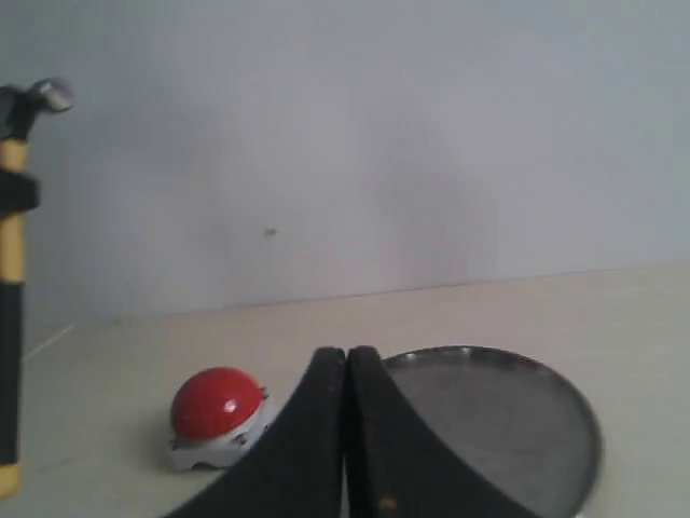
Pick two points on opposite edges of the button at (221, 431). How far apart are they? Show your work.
True size ~ 9.1 cm
Edge pixels: (221, 367), (221, 467)
Size in the image = 467 - 367 = 100 px
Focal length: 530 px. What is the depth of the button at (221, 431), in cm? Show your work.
Depth = focal length * true size / size in the image = 530 * 9.1 / 100 = 48.2 cm
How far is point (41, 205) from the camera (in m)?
0.90
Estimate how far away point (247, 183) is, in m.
0.77
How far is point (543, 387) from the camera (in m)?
0.49
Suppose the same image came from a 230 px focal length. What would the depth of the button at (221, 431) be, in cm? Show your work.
Depth = focal length * true size / size in the image = 230 * 9.1 / 100 = 20.9 cm
